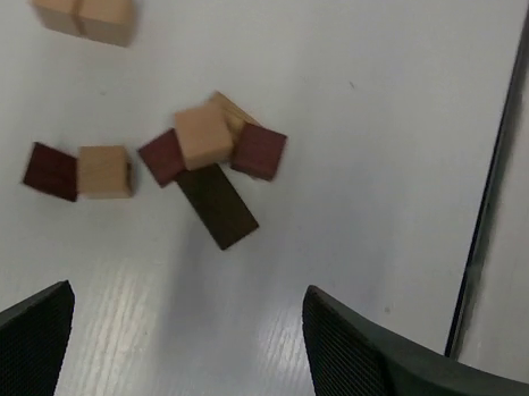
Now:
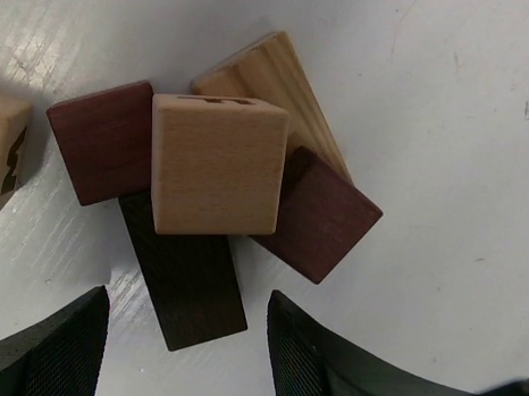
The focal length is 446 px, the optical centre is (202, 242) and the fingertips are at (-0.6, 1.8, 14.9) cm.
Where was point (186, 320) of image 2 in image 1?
[225, 229]
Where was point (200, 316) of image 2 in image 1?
[231, 224]
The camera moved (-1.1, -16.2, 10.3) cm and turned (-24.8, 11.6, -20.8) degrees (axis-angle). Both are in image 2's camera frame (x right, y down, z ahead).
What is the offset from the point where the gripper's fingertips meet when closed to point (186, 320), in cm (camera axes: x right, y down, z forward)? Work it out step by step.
Same point in image 1: (225, 229)
Lens distortion: small
Without the rotation = (225, 229) rotated by (24.8, -11.6, 20.8) degrees = (174, 16)
Shift in y = 16 - 320 = -304 px
Pixels from centre = 16 - 242 = -226 px
Depth = (focal length * move down - pixels from centre * move ahead) / shift = (446 * (-16.2) - (-226) * 10.3) / (-304) = (-7225.2 - (-2327.8)) / (-304) = -4897.4 / (-304) = 16.1 cm
Right of the camera = (x - centre x) * depth / focal length = (186 - 202) * 16.1 / 446 = -0.6 cm
Down from the camera = (y - centre y) * depth / focal length = (320 - 242) * 16.1 / 446 = 2.8 cm
Offset = (right, down, depth) - fingertips = (-0.6, 2.8, 16.1) - (-0.6, 1.8, 14.9) = (0.0, 1.0, 1.2) cm
If I closed now, would that point be between the fingertips? maybe
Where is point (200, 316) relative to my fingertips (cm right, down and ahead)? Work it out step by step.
Same point in image 1: (231, 224)
Lens distortion: small
Without the rotation = (231, 224) rotated by (24.8, -11.6, 20.8) degrees = (182, 13)
Shift in y = 13 - 316 = -303 px
Pixels from centre = 13 - 242 = -229 px
Depth = (focal length * move down - pixels from centre * move ahead) / shift = (446 * (-16.2) - (-229) * 10.3) / (-303) = (-7225.2 - (-2358.7)) / (-303) = -4866.5 / (-303) = 16.1 cm
Right of the camera = (x - centre x) * depth / focal length = (200 - 202) * 16.1 / 446 = -0.1 cm
Down from the camera = (y - centre y) * depth / focal length = (316 - 242) * 16.1 / 446 = 2.7 cm
Offset = (right, down, depth) - fingertips = (-0.1, 2.7, 16.1) - (-0.6, 1.8, 14.9) = (0.5, 0.9, 1.2) cm
If I closed now, would that point be between the fingertips? maybe
